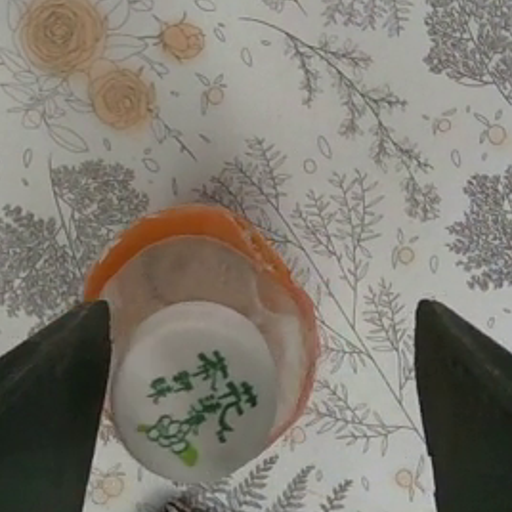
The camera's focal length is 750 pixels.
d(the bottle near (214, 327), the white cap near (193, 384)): 10 millimetres.
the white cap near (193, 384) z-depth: 129 millimetres.
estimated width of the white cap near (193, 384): 29 millimetres.
